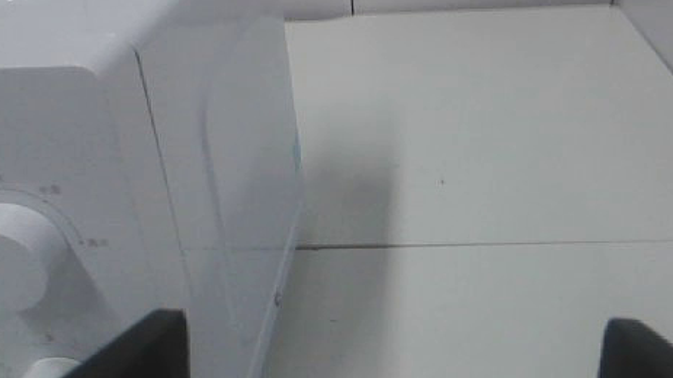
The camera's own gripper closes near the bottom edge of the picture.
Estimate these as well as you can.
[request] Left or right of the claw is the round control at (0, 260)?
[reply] Left
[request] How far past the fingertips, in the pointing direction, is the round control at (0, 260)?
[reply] Roughly 12.9 centimeters
